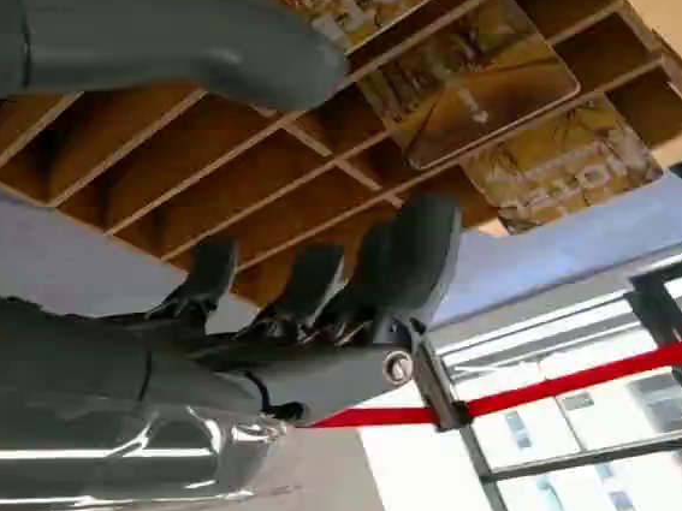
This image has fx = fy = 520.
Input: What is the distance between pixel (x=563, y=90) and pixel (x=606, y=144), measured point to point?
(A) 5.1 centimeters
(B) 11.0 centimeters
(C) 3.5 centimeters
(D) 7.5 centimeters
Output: A
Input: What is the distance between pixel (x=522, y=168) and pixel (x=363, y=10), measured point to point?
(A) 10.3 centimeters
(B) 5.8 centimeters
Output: A
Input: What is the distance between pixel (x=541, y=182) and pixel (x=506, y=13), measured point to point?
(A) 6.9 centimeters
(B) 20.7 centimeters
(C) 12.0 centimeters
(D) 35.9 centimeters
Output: A
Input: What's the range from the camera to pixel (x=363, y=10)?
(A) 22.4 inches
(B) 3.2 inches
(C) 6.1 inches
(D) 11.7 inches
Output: C
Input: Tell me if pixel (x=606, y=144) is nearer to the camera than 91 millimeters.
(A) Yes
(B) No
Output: B
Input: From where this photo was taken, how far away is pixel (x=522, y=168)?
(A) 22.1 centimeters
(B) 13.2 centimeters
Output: A
